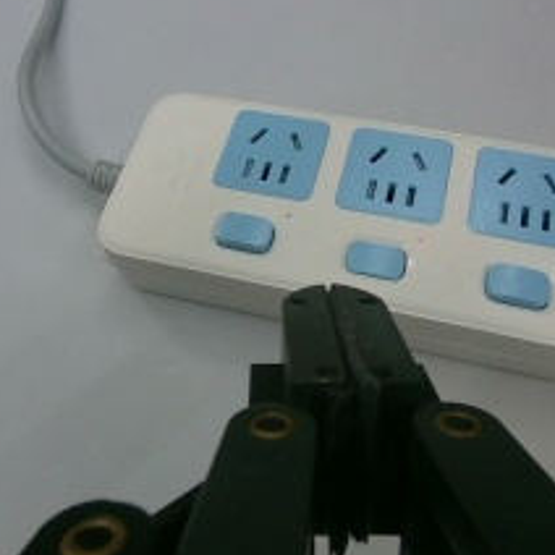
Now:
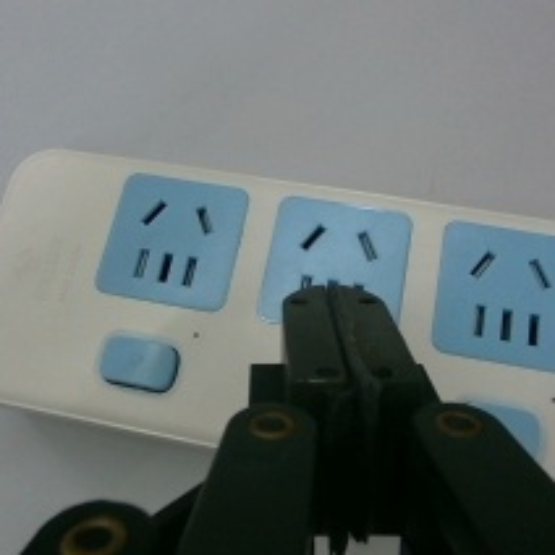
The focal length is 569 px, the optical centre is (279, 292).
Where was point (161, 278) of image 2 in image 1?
[262, 178]
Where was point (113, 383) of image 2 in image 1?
[225, 246]
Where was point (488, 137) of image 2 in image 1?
[512, 112]
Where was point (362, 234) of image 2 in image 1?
[415, 153]
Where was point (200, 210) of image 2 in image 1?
[293, 135]
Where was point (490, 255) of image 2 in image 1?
[513, 170]
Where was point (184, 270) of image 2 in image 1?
[280, 173]
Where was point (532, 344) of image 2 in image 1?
[545, 229]
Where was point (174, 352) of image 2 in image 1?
[271, 226]
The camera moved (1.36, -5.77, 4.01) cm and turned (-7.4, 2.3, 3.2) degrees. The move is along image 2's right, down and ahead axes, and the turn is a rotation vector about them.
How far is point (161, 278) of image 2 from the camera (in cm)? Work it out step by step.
Same point in image 1: (262, 178)
Lens distortion: small
Without the rotation = (262, 178) rotated by (7.4, -2.3, -3.2) degrees = (229, 101)
Shift in y = 101 − 278 = -177 px
Pixels from centre = 101 − 292 = -191 px
Depth = (focal length × move down − pixels from centre × move ahead) ÷ shift = (569 × (-5.77) − (-191) × 4.01) ÷ (-177) = (-3283.13 − (-765.91)) ÷ (-177) = -2517.22 ÷ (-177) = 14.2 cm
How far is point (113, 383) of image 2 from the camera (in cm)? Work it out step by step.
Same point in image 1: (225, 246)
Lens distortion: small
Without the rotation = (225, 246) rotated by (7.4, -2.3, -3.2) degrees = (196, 174)
Shift in y = 174 − 383 = -209 px
Pixels from centre = 174 − 292 = -118 px
Depth = (focal length × move down − pixels from centre × move ahead) ÷ shift = (569 × (-5.77) − (-118) × 4.01) ÷ (-209) = (-3283.13 − (-473.18)) ÷ (-209) = -2809.95 ÷ (-209) = 13.4 cm
